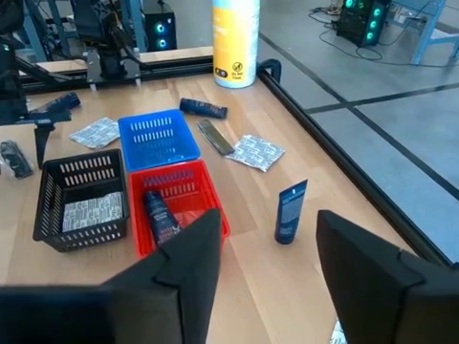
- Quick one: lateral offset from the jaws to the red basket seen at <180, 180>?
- 11.0 centimeters left
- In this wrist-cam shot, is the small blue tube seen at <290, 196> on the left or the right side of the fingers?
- right
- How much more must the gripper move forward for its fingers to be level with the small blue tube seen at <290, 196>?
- 25.1 centimeters
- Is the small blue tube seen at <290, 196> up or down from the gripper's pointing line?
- down
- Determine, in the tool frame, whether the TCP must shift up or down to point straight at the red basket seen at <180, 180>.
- down
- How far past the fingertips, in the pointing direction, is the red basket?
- 35.1 centimeters
